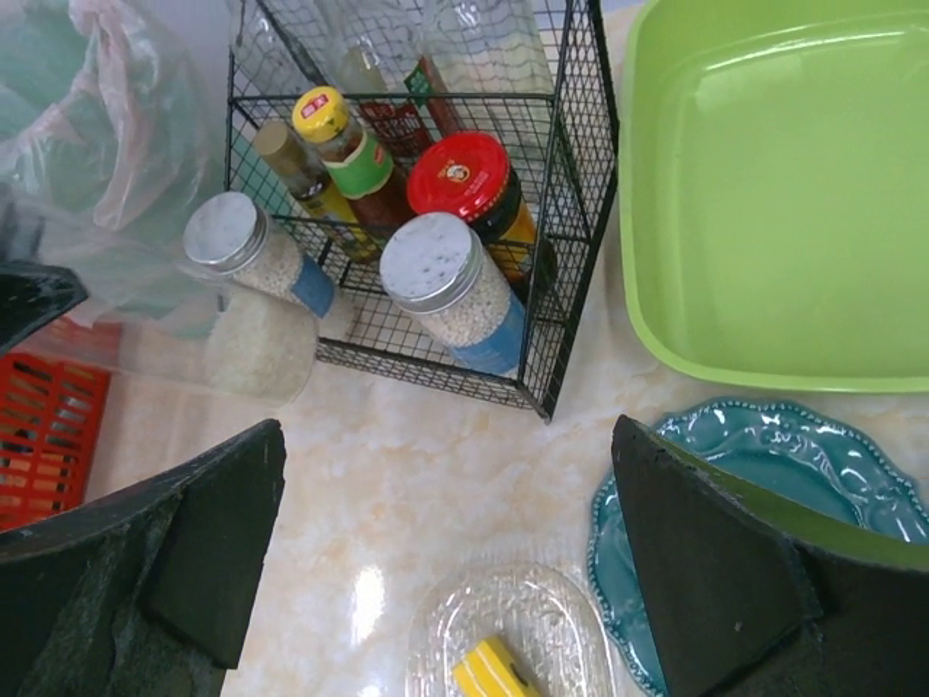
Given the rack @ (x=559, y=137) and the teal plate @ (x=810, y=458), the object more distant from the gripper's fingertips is the teal plate.
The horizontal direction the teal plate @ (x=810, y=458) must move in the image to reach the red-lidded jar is left.
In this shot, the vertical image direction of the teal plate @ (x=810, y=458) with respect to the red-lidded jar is down.
